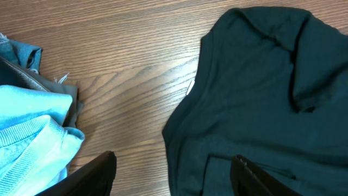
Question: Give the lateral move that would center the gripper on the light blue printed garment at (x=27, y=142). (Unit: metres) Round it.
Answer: Around 0.14 m left.

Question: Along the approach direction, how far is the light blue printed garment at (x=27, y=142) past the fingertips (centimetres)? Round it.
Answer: Something like 6 cm.

